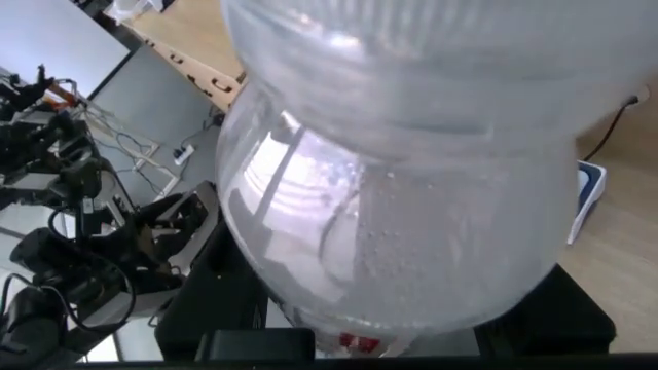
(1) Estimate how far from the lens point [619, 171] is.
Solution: About 537mm
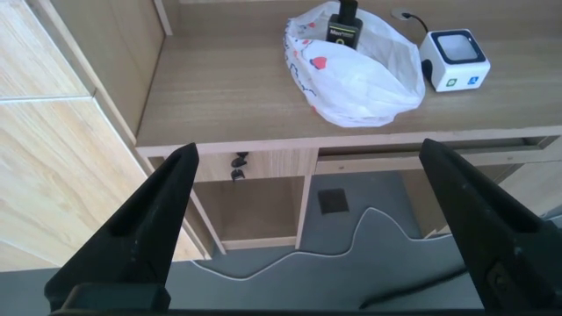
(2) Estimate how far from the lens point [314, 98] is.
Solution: About 488mm
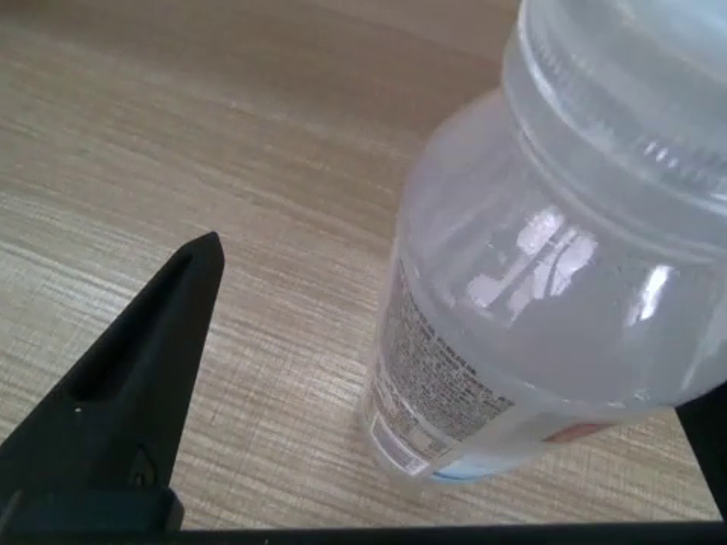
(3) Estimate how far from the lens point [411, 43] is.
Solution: About 306mm
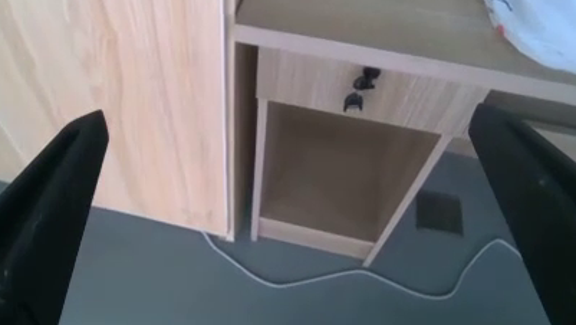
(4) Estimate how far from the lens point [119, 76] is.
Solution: About 644mm
